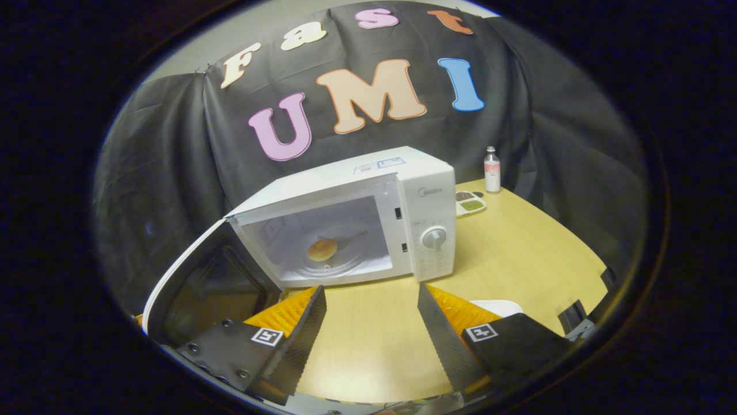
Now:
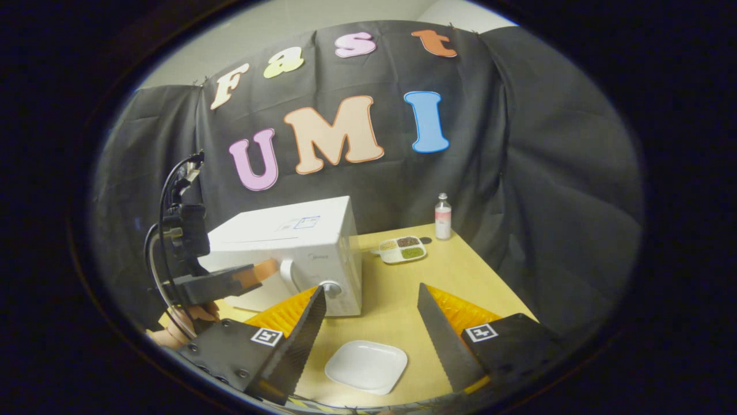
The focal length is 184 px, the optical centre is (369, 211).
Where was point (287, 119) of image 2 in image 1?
[319, 80]
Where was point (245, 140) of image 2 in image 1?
[268, 109]
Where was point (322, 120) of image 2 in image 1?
[360, 80]
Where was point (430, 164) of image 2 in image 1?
[470, 122]
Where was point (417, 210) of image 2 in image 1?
[462, 166]
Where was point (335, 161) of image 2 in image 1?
[377, 119]
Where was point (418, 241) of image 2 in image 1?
[472, 194]
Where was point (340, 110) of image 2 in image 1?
[378, 71]
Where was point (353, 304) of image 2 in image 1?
[450, 258]
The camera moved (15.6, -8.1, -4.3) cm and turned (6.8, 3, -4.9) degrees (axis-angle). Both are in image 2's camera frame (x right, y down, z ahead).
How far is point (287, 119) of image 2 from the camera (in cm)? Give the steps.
In image 1: (319, 80)
Lens distortion: too large to triangulate
Estimated depth ≈ 59.6 cm
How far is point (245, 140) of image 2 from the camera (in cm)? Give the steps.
In image 1: (268, 109)
Lens distortion: too large to triangulate
Estimated depth ≈ 62.3 cm
